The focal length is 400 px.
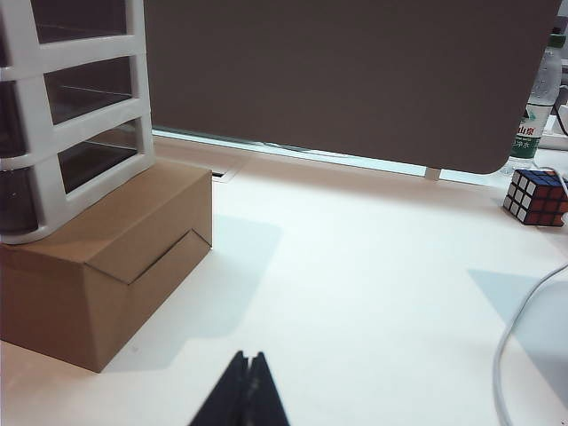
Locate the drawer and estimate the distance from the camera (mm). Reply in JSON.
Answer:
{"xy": [54, 115], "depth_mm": 255}

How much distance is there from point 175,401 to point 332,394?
0.348ft

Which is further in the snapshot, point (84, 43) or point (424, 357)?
point (424, 357)

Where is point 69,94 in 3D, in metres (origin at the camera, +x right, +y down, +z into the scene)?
(-0.145, -0.078, 0.269)

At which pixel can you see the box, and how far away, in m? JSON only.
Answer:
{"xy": [107, 266], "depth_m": 0.264}

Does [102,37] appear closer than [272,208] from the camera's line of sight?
Yes

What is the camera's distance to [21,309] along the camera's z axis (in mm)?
265

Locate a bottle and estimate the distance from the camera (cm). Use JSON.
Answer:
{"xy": [532, 123], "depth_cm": 67.5}

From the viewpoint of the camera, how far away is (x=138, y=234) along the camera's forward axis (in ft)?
0.952

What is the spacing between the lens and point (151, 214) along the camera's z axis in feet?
0.993

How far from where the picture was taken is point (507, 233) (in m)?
0.524

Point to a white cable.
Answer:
(509, 329)

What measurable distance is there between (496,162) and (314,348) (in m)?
0.469

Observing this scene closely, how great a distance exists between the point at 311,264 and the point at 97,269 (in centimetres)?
22.2

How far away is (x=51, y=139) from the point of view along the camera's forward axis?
0.250m

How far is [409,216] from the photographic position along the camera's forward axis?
0.541m

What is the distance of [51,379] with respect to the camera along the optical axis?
27.2 centimetres

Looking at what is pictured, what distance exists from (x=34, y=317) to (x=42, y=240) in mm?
54

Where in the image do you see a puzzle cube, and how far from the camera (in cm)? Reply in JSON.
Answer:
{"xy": [536, 198], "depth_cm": 53.8}

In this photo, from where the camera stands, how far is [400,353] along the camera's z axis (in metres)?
0.323

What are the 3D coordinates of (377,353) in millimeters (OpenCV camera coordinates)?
(70, 112, 320)

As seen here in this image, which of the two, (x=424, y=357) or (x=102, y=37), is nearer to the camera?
(x=102, y=37)
